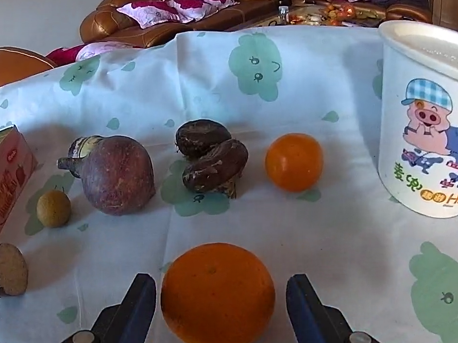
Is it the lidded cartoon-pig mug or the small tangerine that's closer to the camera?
lidded cartoon-pig mug

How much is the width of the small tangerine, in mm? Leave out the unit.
36

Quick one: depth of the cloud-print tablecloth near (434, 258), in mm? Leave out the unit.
131

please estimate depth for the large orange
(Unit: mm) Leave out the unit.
106

